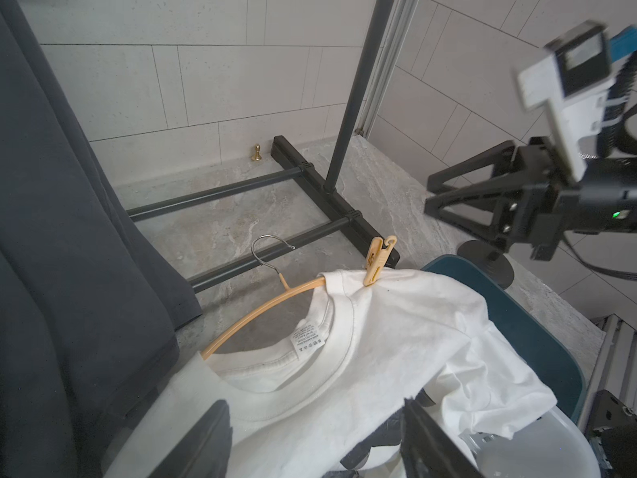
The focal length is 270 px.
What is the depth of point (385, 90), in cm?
73.5
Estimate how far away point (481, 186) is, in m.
0.251
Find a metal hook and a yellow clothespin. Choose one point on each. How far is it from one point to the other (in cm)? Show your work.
Metal hook: at (267, 264), depth ≈ 42.1 cm
Yellow clothespin: at (380, 252), depth ≈ 30.8 cm
Difference across the image ≈ 15.0 cm
Depth difference = 42.1 - 30.8 = 11.3 cm
Total distance = √(difference across the image² + depth difference²) = √(15.0² + 11.3²) = 18.8 cm
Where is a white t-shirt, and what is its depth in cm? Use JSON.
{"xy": [388, 331], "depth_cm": 28.3}
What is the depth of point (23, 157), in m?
0.192
